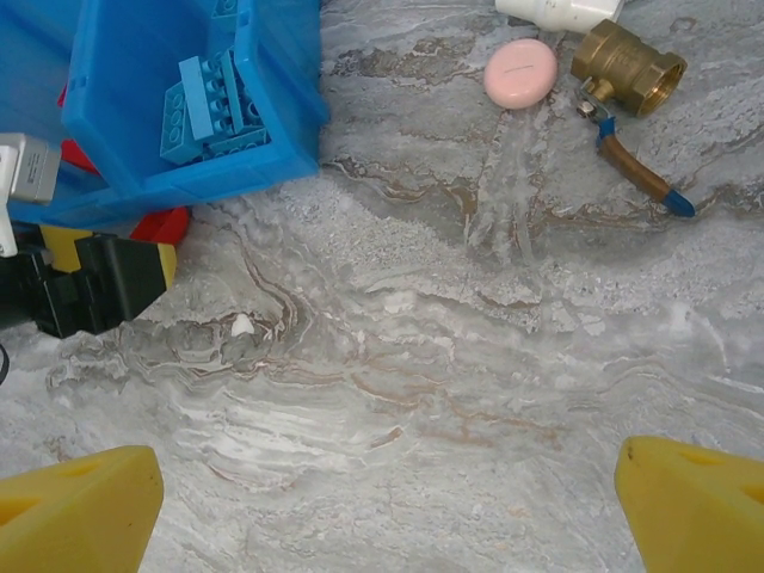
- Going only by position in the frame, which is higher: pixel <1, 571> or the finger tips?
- the finger tips
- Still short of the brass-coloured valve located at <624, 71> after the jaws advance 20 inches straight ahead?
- no
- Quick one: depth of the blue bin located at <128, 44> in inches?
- about 14.6 inches
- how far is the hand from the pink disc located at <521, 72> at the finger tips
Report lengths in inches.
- about 11.8 inches
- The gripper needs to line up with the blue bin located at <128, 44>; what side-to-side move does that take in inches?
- 8.1 inches left
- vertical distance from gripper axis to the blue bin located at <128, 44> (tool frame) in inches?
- 3.5 inches up
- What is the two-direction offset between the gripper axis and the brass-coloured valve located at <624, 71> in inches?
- 5.7 inches right / 2.8 inches up
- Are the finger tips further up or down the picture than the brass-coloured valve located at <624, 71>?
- down
